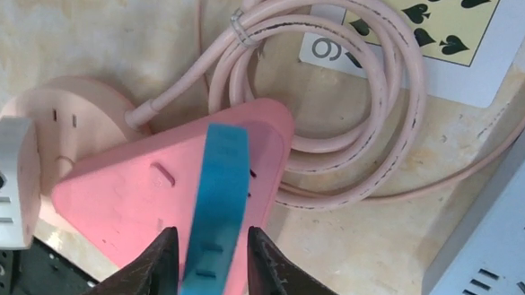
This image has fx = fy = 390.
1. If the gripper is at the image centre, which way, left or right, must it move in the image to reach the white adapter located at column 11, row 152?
left
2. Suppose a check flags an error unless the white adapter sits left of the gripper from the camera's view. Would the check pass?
yes
